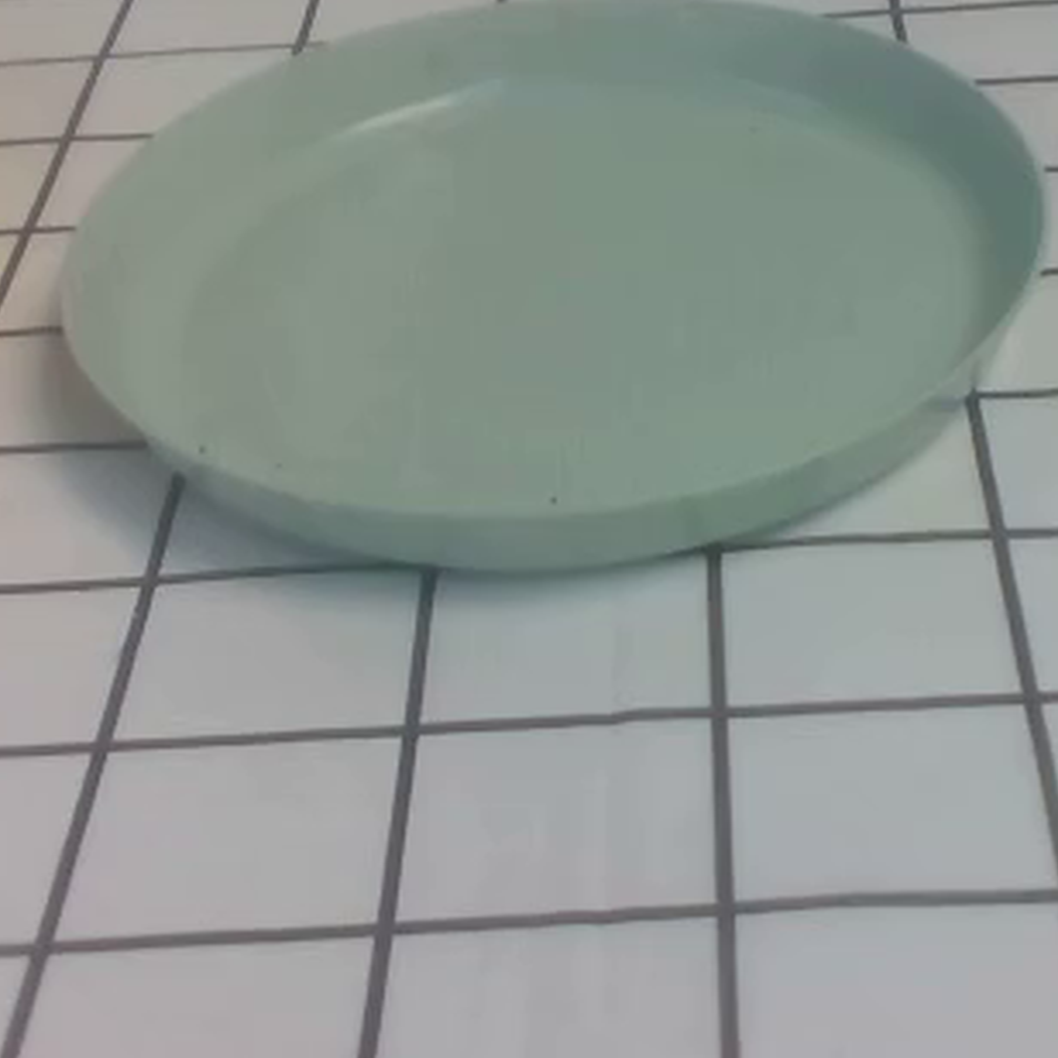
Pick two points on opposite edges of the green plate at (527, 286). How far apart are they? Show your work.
Actual size ≈ 18.1 cm
Edges: (66, 285), (1028, 285)
Size in the image = 1028 − 66 = 962 px
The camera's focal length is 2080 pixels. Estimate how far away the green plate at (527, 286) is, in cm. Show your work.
Distance from the camera = focal length × actual size ÷ size in the image = 2080 × 18.1 ÷ 962 = 39.1 cm
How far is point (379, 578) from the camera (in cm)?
35.0
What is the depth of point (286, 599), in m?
0.35
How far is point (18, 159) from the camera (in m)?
0.47
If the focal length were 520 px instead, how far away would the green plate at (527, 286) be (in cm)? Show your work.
Distance from the camera = focal length × actual size ÷ size in the image = 520 × 18.1 ÷ 962 = 9.8 cm
